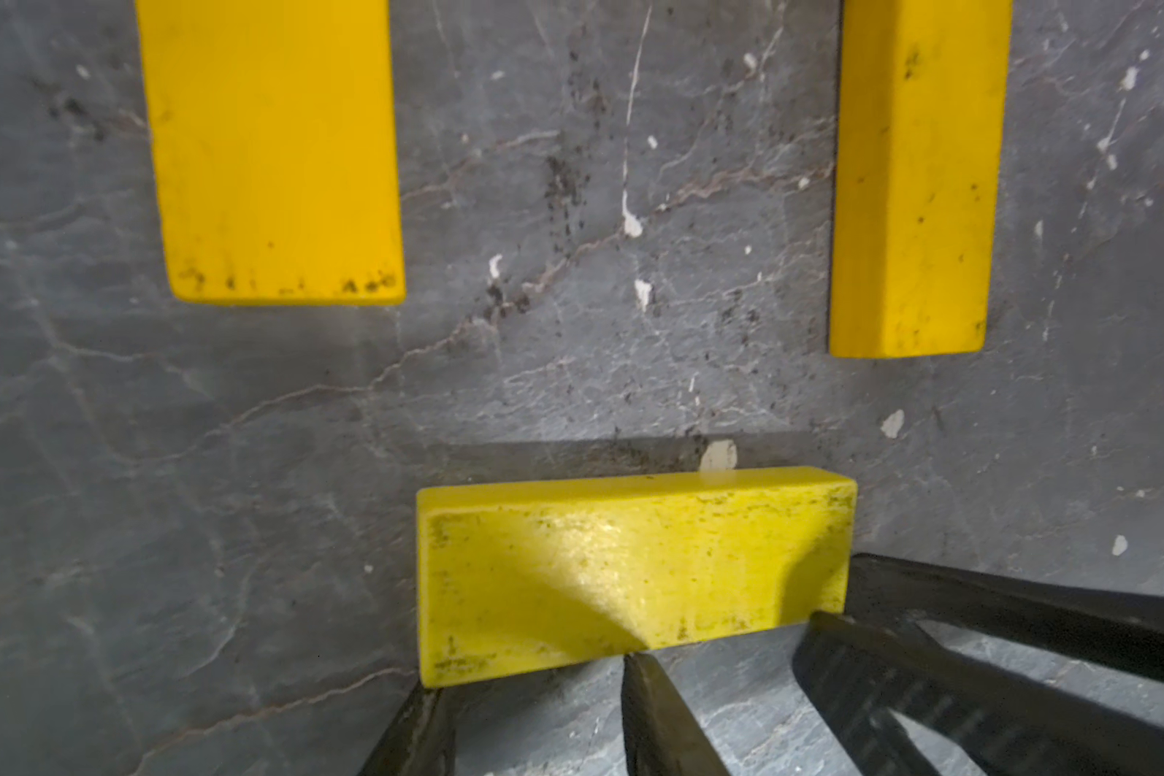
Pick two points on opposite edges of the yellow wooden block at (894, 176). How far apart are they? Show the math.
Actual span: about 3.1 cm
Edges: (837, 174), (996, 181)
Apparent span = sqrt((996 - 837)^2 + (181 - 174)^2) = 159 px
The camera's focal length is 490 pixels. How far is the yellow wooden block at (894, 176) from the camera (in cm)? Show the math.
Distance = focal length * actual span / apparent span = 490 * 3.1 / 159 = 9.6 cm
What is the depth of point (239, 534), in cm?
8.2
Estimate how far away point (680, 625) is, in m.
0.092
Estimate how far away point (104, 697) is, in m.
0.079
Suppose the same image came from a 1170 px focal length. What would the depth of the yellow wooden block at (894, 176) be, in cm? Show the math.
Distance = focal length * actual span / apparent span = 1170 * 3.1 / 159 = 22.8 cm
